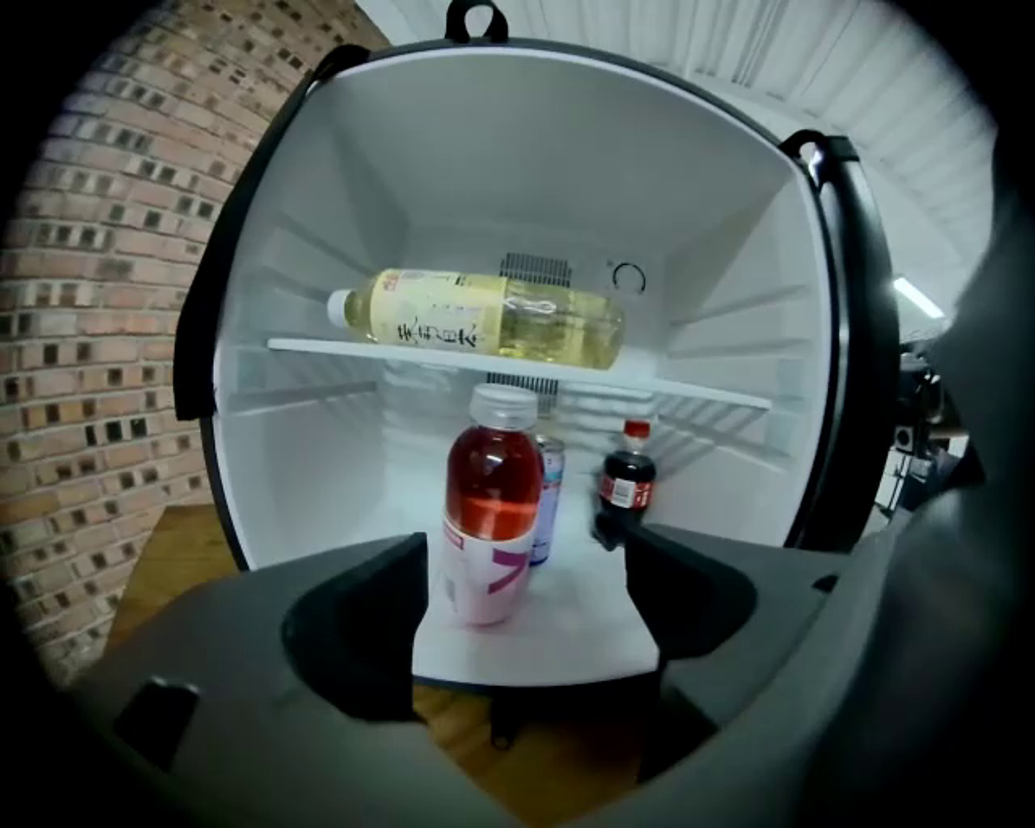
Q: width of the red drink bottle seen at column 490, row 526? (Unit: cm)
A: Roughly 5.9 cm.
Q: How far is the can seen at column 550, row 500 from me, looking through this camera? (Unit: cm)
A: 23.4 cm.
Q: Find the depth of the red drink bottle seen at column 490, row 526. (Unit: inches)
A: Its depth is about 5.5 in.
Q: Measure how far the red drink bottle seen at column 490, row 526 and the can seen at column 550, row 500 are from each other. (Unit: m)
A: Estimated: 0.109 m.
